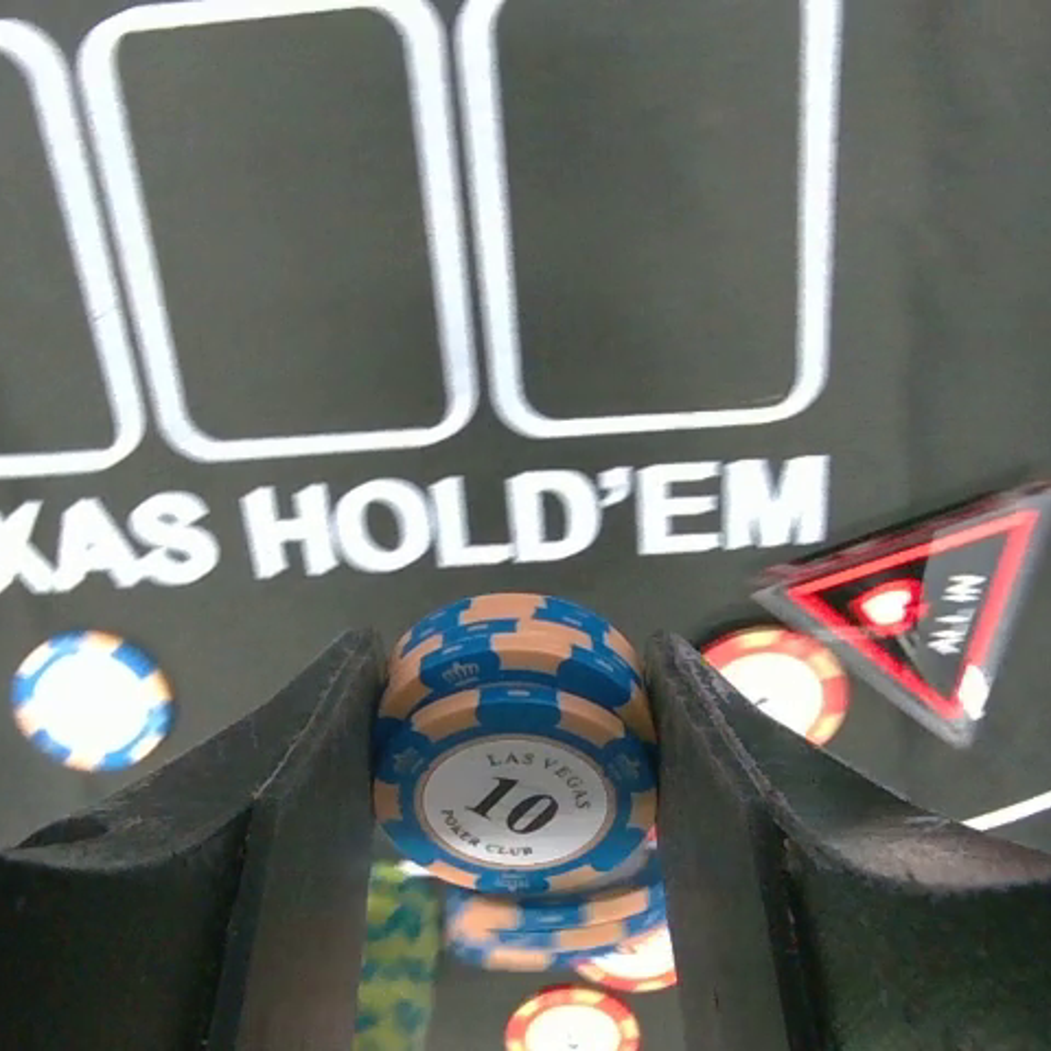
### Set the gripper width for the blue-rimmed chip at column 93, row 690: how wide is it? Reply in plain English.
0.040 m

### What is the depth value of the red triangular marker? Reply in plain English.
0.225 m from the camera.

